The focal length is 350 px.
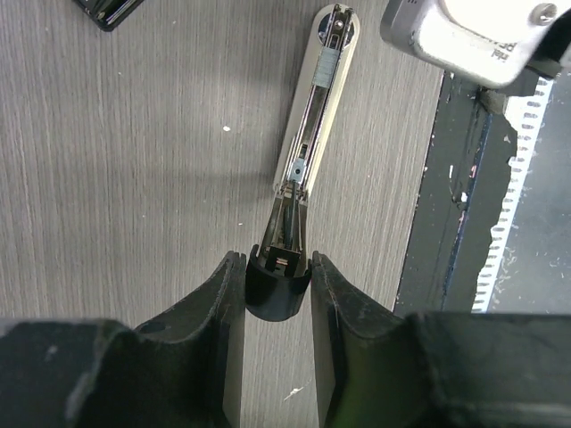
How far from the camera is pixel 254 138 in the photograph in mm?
286

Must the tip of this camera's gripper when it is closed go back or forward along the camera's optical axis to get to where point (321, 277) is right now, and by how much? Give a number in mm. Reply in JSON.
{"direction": "back", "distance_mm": 38}

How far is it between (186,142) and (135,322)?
0.162m

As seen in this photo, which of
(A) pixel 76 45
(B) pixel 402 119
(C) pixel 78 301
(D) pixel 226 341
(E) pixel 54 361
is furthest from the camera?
(B) pixel 402 119

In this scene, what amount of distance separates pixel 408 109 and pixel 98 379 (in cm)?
33.1

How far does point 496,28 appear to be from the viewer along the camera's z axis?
0.094m

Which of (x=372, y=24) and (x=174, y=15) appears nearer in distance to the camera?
(x=174, y=15)

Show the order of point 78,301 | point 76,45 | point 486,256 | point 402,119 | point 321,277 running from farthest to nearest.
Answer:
point 486,256 → point 402,119 → point 78,301 → point 76,45 → point 321,277

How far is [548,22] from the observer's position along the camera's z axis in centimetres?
9.3

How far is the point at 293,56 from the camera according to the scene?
276 millimetres

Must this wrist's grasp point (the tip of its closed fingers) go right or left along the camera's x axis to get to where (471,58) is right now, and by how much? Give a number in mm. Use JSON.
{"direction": "right", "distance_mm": 56}

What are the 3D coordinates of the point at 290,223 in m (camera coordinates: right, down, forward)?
(0.002, 0.003, 0.137)

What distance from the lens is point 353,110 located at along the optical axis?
0.302 meters

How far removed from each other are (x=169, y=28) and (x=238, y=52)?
0.051 metres

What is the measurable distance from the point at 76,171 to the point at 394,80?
0.268m

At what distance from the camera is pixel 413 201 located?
1.130 feet

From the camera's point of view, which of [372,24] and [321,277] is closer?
[321,277]

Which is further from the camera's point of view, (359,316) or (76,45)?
(76,45)

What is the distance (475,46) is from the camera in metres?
0.097

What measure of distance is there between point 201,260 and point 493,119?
0.308m

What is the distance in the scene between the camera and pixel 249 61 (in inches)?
10.56

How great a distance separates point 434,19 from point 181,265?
26.0cm

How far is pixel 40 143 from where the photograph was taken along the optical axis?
0.807 ft

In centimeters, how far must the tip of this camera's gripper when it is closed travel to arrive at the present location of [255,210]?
15.8

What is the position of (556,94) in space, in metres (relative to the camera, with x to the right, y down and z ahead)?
(0.273, -0.123, 0.351)

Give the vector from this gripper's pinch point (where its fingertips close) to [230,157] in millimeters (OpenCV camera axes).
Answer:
(-42, -66, 136)

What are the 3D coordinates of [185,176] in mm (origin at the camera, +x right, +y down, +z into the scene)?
(-81, -32, 279)
